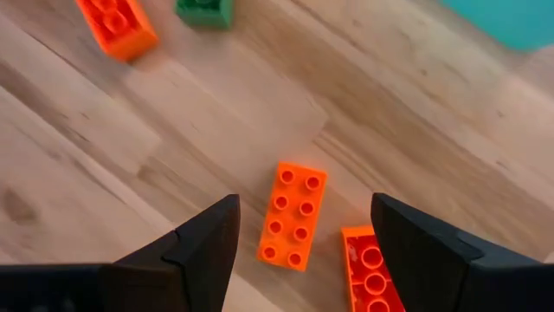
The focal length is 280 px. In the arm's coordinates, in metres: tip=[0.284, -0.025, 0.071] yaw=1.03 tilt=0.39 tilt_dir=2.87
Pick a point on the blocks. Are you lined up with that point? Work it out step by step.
Blocks: at (293, 216)
Going straight down, the gripper lands at: (310, 188)
Offset right in the picture ≈ -0.011 m
Offset up in the picture ≈ -0.017 m
Picture right, in the arm's axes = (cos(yaw), sin(yaw)) = (cos(1.03), sin(1.03)) = (0.515, 0.857)
Picture up, in the arm's axes = (-sin(yaw), cos(yaw)) = (-0.857, 0.515)
Move = offset right × picture right + offset up × picture up = -0.011 × (0.515, 0.857) + (-0.017) × (-0.857, 0.515) = (0.009, -0.018) m
Goal = tip + move = (0.284, -0.025) + (0.009, -0.018) = (0.293, -0.043) m
Length of the move = √(0.009² + (-0.018)²) = 0.02012 m
Lined up (within 0.02 m)? 0.02012 ≥ 0.02, so no
